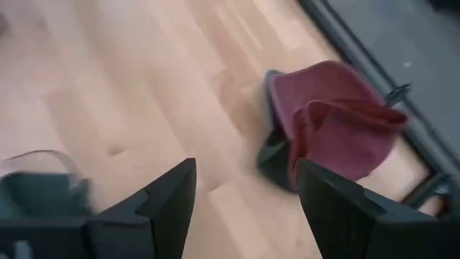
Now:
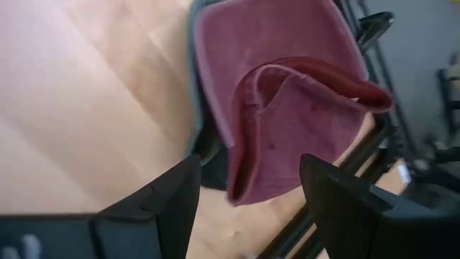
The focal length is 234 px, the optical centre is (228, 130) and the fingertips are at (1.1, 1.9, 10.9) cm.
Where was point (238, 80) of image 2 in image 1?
[295, 111]
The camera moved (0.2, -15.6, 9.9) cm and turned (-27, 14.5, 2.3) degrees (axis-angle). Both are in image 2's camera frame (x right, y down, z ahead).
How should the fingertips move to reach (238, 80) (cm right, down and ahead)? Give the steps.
In image 1: (295, 111)
Lens distortion: small
Corrected for the turn = (295, 111) rotated by (27, -14.5, -2.3) degrees = (235, -13)
Parallax in y = -13 − 80 = -93 px
Pixels from centre = -13 − 130 = -143 px
Depth = (focal length × move down − pixels from centre × move ahead) ÷ parallax = (234 × (-15.6) − (-143) × 9.9) ÷ (-93) = (-3650.4 − (-1415.7)) ÷ (-93) = -2234.7 ÷ (-93) = 24.0 cm
Right of the camera = (x − centre x) × depth ÷ focal length = (238 − 228) × 24.0 ÷ 234 = 1.0 cm
Down from the camera = (y − centre y) × depth ÷ focal length = (80 − 130) × 24.0 ÷ 234 = -5.1 cm
From the fingertips = (right, down, depth) − fingertips = (1.0, -5.1, 24.0) − (1.1, 1.9, 10.9) = (-0.1, -7.0, 13.1) cm
Between the fingers? no
